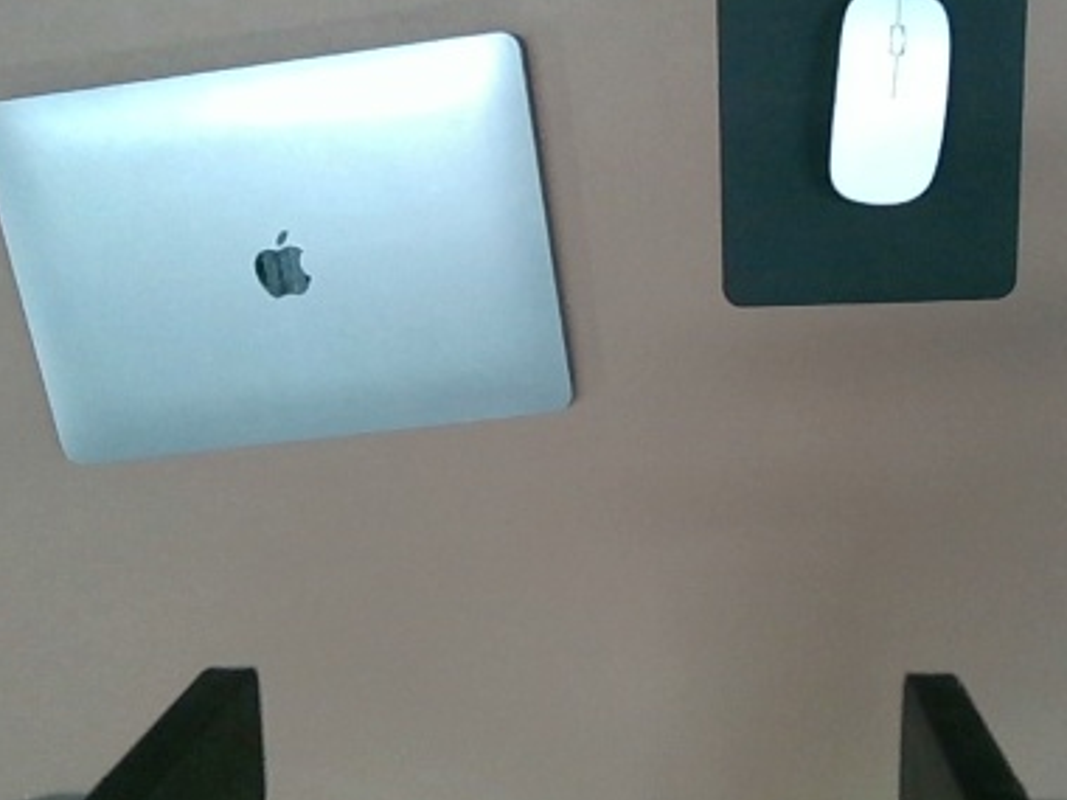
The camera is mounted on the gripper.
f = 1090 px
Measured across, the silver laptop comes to 0.211m.
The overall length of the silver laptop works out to 0.307m.
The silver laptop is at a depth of 0.608m.
